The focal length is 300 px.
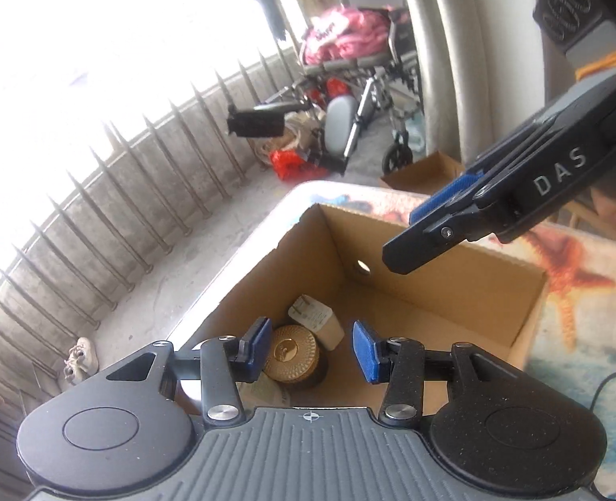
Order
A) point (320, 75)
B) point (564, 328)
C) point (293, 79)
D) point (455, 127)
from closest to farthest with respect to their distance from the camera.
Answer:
1. point (564, 328)
2. point (455, 127)
3. point (320, 75)
4. point (293, 79)

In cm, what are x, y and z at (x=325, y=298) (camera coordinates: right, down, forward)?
(1.7, 4.9, 30.3)

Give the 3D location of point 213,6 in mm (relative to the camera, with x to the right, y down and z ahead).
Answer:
(-526, -1323, 1162)

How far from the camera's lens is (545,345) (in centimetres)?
20.1

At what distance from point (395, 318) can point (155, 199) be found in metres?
1.441

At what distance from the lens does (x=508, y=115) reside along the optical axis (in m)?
0.803

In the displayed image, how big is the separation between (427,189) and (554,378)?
0.958 metres

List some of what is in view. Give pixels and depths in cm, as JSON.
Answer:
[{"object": "open cardboard box", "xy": [439, 290], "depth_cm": 22.7}, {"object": "wheelchair", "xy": [363, 99], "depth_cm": 86.8}, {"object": "white plug charger", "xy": [318, 318], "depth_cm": 25.3}, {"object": "gold-lidded jar", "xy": [289, 351], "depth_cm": 24.6}]

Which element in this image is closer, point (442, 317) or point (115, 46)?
point (442, 317)

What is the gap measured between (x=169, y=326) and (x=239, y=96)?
126.5cm

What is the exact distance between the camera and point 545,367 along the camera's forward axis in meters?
0.185

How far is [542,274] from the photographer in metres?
0.141

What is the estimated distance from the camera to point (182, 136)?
1373mm

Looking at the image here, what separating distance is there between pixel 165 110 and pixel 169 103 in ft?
0.143

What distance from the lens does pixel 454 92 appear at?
32.97 inches

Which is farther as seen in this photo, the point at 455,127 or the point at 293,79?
the point at 293,79

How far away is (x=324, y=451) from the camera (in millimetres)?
49

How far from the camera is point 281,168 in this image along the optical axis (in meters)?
1.399
